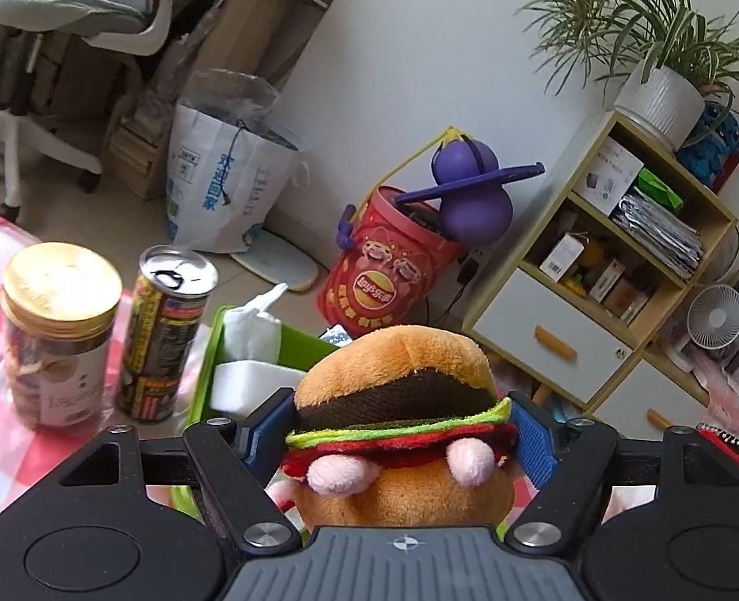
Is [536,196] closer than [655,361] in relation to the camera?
No

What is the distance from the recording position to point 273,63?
1264mm

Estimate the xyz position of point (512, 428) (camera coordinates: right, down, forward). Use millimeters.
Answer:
(40, 36, 121)

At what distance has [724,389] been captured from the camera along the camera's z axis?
0.987 metres

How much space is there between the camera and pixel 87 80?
4.131 feet

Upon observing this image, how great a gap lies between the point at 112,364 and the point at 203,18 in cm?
96.3

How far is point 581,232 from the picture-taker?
1032mm

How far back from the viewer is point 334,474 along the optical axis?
11.2cm

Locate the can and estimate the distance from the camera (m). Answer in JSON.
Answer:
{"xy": [164, 334], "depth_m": 0.275}

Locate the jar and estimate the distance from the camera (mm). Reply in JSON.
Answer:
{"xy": [60, 334], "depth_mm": 220}

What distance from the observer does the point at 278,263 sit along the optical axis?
1.251 metres

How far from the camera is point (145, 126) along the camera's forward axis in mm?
1126

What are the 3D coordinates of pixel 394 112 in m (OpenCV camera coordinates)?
(0.063, -0.509, 1.171)

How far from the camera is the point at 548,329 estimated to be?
0.992 metres

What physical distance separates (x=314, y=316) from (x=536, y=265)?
563 mm

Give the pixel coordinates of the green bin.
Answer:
[210,365]

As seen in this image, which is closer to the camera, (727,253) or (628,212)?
(628,212)

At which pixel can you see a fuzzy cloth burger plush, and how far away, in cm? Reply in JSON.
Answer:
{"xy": [400, 389], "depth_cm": 12.3}

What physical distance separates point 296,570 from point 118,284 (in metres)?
0.266

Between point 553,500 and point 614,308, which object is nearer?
point 553,500

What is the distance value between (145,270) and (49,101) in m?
1.461
